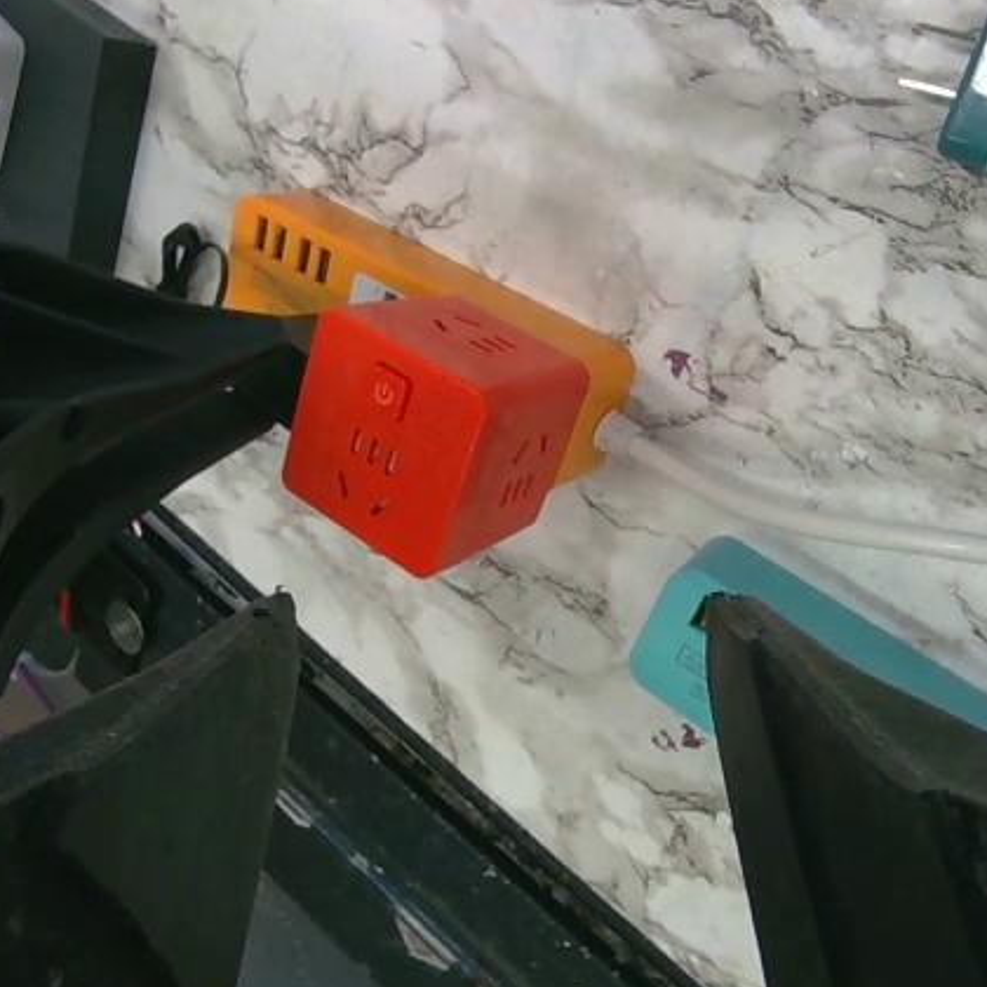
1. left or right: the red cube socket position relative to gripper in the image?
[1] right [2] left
2
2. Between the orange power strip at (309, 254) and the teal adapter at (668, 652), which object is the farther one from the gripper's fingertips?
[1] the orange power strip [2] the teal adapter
1
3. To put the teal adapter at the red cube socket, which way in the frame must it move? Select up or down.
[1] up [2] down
1
